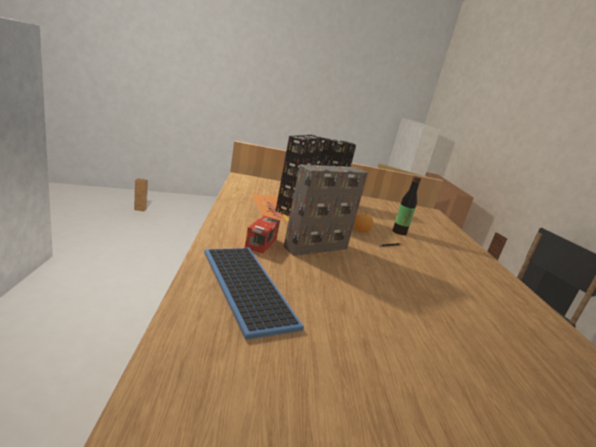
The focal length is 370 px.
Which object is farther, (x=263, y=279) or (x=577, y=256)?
(x=577, y=256)

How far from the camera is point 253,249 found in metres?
1.07

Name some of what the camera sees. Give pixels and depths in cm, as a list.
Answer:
- box (261, 234): 105.2 cm
- bottle (407, 208): 141.1 cm

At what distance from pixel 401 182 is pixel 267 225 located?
1.09m

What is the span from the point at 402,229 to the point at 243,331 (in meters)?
0.91

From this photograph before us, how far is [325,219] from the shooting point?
3.640 ft

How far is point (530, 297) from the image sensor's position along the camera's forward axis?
3.781 ft

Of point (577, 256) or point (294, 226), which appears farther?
point (577, 256)

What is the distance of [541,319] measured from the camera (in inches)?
40.79

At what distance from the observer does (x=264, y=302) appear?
0.82 meters

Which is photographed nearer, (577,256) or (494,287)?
(494,287)

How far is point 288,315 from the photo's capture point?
79.3 centimetres

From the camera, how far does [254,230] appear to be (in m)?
1.05

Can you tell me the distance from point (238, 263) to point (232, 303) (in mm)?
176

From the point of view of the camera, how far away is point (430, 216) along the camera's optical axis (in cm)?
177.5

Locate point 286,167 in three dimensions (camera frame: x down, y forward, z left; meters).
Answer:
(-0.204, 1.349, 0.042)

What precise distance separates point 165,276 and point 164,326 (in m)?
1.87

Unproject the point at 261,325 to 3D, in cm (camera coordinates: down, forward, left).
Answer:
(20.7, 74.3, 7.5)
